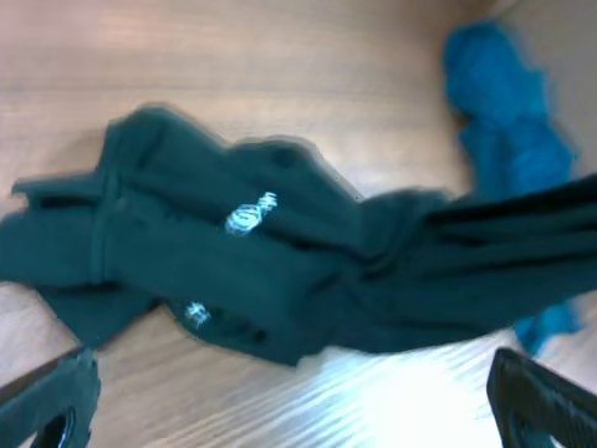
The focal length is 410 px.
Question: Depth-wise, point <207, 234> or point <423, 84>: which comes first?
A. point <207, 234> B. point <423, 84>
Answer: A

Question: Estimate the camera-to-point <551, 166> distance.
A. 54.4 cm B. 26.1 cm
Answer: A

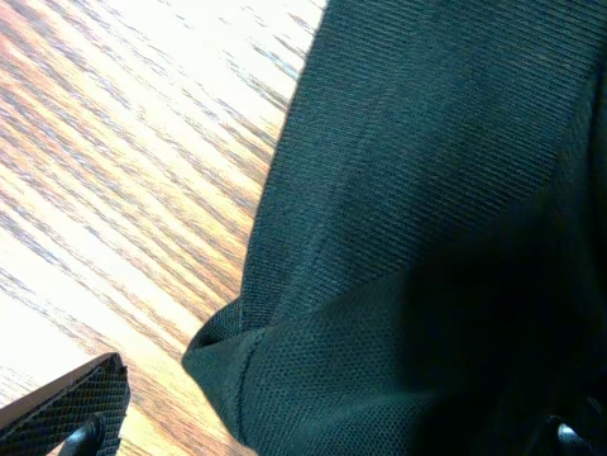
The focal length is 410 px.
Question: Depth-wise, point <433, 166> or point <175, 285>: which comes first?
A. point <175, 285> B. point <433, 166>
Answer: B

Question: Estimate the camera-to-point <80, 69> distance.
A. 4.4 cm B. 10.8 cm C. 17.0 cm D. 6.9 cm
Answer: B

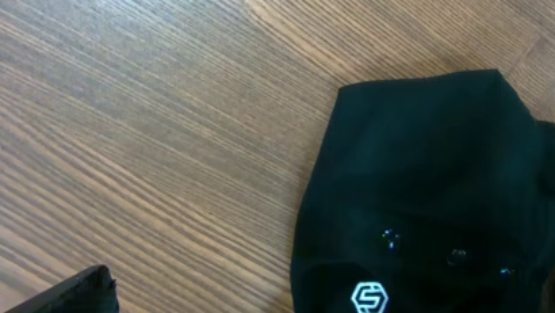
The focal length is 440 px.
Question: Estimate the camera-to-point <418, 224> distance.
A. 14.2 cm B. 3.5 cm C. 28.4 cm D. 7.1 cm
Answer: C

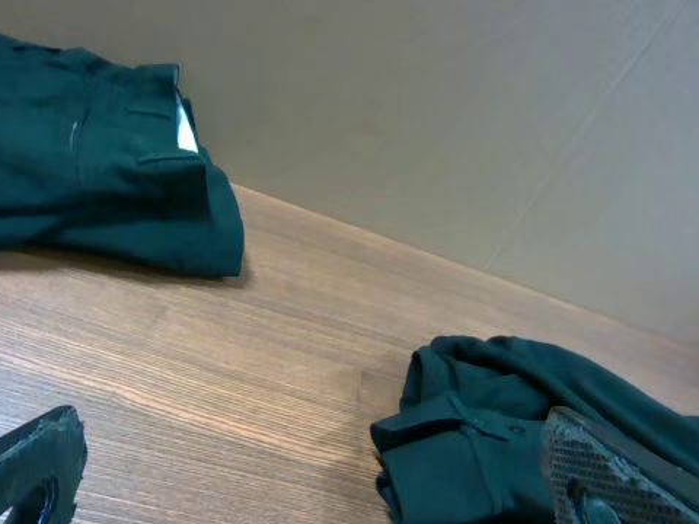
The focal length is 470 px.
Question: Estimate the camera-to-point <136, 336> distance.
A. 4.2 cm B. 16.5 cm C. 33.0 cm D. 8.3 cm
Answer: C

